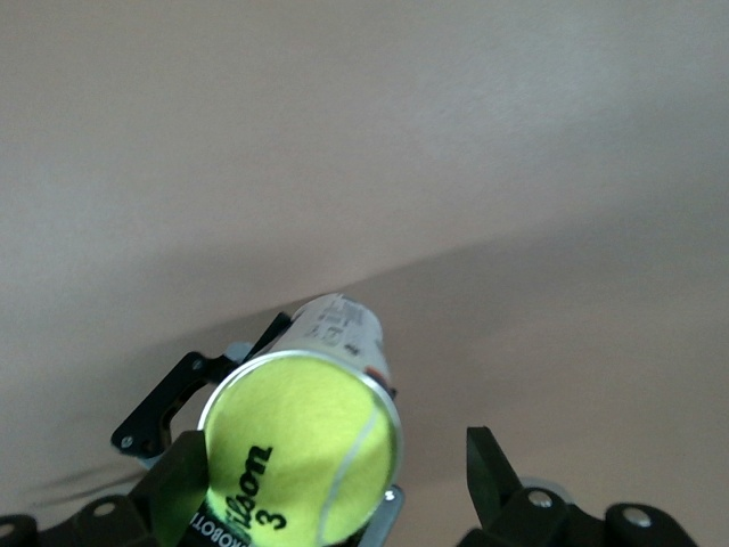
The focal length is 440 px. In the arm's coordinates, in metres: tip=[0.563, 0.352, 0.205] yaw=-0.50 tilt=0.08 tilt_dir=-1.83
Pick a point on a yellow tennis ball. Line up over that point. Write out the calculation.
Yellow tennis ball: at (302, 450)
Spot straight below the gripper: (338, 435)
Gap right in the image ≈ -0.011 m
Gap up in the image ≈ 0.005 m (as if seen from straight overhead; perspective puts the point's pixel below the landing spot)
Image right, in the arm's axes = (cos(yaw), sin(yaw)) = (cos(-0.50), sin(-0.50)) = (0.878, -0.479)
Image up, in the arm's axes = (-sin(yaw), cos(yaw)) = (0.479, 0.878)
Move = gap right × image right + gap up × image up = -0.011 × (0.878, -0.479) + 0.005 × (0.479, 0.878) = (-0.007, 0.010) m
New position = tip + move = (0.563, 0.352) + (-0.007, 0.010) = (0.556, 0.362) m
Length of the move = √((-0.007)² + 0.010²) = 0.012 m
Already lined up (within 0.02 m)? 0.012 < 0.02, so yes
